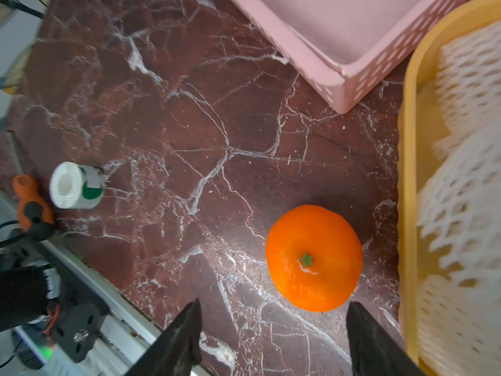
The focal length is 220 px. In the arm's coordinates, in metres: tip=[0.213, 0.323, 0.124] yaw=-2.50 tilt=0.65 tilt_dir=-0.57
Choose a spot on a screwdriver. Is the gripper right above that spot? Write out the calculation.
Screwdriver: pixel (34, 212)
Spot straight below the gripper: (295, 278)
Error right in the picture ≈ -0.347 m
Error up in the picture ≈ 0.047 m
Picture right, in the arm's axes = (cos(yaw), sin(yaw)) = (cos(-2.50), sin(-2.50)) = (-0.801, -0.598)
Picture up, in the arm's axes = (-sin(yaw), cos(yaw)) = (0.598, -0.801)
Move = error right · picture right + error up · picture up = -0.347 · (-0.801, -0.598) + 0.047 · (0.598, -0.801) = (0.306, 0.170) m
New position = tip + move = (0.213, 0.323) + (0.306, 0.170) = (0.519, 0.493) m
Distance to move = √(0.306² + 0.170²) = 0.350 m
Lined up (within 0.02 m)? 0.350 ≥ 0.02, so no
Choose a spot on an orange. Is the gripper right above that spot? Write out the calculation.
Orange: pixel (314, 249)
Spot straight below the gripper: (295, 278)
Error right in the picture ≈ 0.014 m
Error up in the picture ≈ 0.019 m
Picture right, in the arm's axes = (cos(yaw), sin(yaw)) = (cos(-2.50), sin(-2.50)) = (-0.801, -0.598)
Picture up, in the arm's axes = (-sin(yaw), cos(yaw)) = (0.598, -0.801)
Move = error right · picture right + error up · picture up = 0.014 · (-0.801, -0.598) + 0.019 · (0.598, -0.801) = (0.000, -0.024) m
New position = tip + move = (0.213, 0.323) + (0.000, -0.024) = (0.213, 0.299) m
Distance to move = √(0.000² + (-0.024)²) = 0.024 m
Lined up (within 0.02 m)? 0.024 ≥ 0.02, so no
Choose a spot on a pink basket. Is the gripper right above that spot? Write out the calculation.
Pink basket: pixel (344, 42)
Spot straight below the gripper: (295, 278)
Error right in the picture ≈ 0.044 m
Error up in the picture ≈ 0.198 m
Picture right, in the arm's axes = (cos(yaw), sin(yaw)) = (cos(-2.50), sin(-2.50)) = (-0.801, -0.598)
Picture up, in the arm's axes = (-sin(yaw), cos(yaw)) = (0.598, -0.801)
Move = error right · picture right + error up · picture up = 0.044 · (-0.801, -0.598) + 0.198 · (0.598, -0.801) = (0.083, -0.185) m
New position = tip + move = (0.213, 0.323) + (0.083, -0.185) = (0.296, 0.138) m
Distance to move = √(0.083² + (-0.185)²) = 0.203 m
Lined up (within 0.02 m)? 0.203 ≥ 0.02, so no
